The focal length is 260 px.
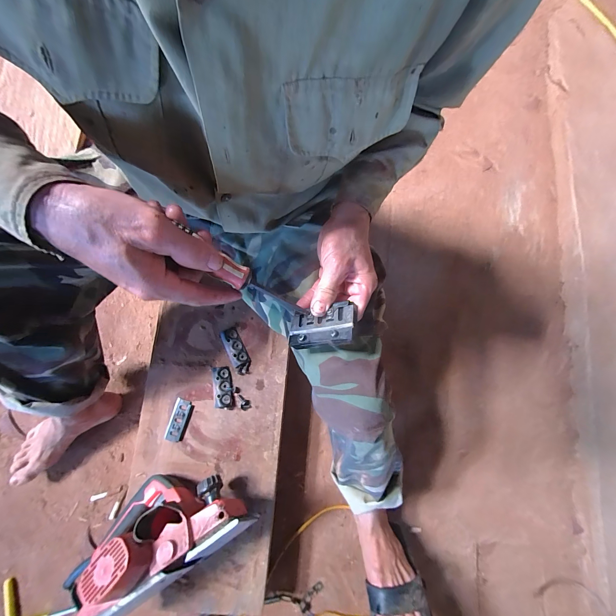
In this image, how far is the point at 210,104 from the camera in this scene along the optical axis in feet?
0.595

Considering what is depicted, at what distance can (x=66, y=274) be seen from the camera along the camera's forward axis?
364mm

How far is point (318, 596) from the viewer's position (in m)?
0.549

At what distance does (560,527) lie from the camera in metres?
0.571

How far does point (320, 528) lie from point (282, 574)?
0.379ft

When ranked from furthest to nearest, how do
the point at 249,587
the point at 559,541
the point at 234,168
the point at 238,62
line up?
the point at 559,541
the point at 249,587
the point at 234,168
the point at 238,62

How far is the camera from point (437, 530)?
587mm

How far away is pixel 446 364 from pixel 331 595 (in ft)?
1.830

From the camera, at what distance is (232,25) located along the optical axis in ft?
0.505

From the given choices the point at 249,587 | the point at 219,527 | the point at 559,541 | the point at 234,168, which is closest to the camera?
the point at 234,168

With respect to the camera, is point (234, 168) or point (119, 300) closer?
point (234, 168)

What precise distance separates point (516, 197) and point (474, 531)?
0.820 meters

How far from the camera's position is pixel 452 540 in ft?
1.912

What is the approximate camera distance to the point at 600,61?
0.715 metres

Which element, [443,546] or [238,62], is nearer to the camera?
[238,62]

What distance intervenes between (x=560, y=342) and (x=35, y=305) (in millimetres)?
1039

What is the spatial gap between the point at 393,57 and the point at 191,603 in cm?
81.1

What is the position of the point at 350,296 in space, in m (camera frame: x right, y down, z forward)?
(0.051, -0.014, 0.315)

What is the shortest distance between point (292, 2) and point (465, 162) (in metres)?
0.755

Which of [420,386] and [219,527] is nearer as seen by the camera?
[219,527]

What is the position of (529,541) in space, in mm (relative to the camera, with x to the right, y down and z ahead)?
(484, 511, 576)

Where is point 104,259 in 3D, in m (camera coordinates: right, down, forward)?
(-0.149, -0.036, 0.192)

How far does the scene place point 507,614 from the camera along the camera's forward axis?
0.550 meters
